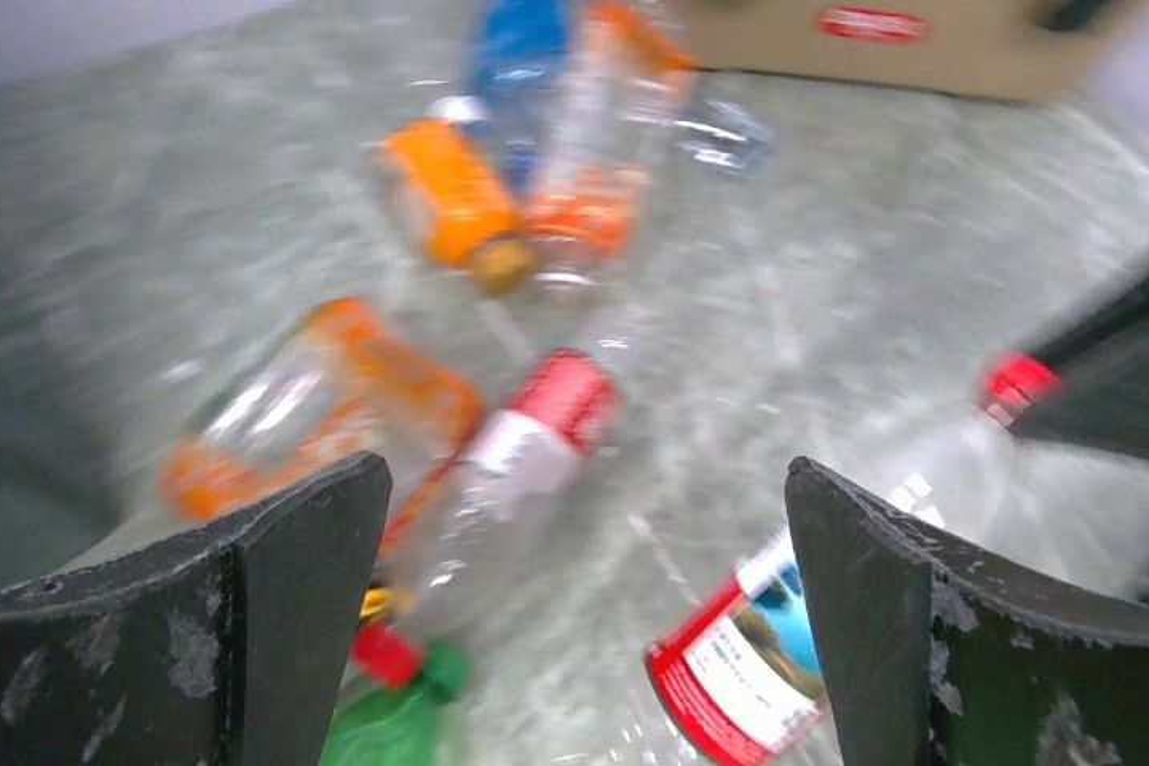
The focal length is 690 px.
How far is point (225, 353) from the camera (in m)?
0.41
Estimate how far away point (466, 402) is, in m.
0.36
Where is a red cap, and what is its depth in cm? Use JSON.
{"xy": [386, 655], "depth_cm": 31.3}
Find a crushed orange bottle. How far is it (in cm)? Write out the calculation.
Position in the image: (452, 203)
Endpoints: (399, 131), (514, 288)
Size in pixels = √((514 - 399)² + (288 - 131)²) = 195 px
Physical size ≈ 11.9 cm
Distance from the camera = focal length × physical size / size in pixels = 690 × 11.9 / 195 = 42.1 cm
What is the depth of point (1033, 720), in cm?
6.1
